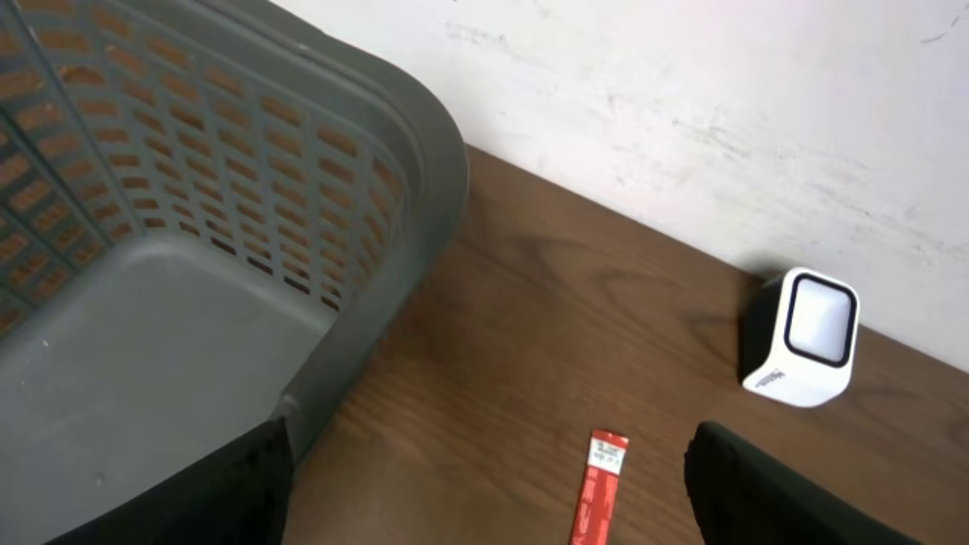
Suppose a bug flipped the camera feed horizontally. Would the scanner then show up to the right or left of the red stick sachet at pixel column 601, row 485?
Left.

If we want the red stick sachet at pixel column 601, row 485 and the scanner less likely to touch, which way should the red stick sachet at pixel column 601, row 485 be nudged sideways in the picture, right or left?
Left.

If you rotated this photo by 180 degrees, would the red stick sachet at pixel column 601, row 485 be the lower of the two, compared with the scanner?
No.

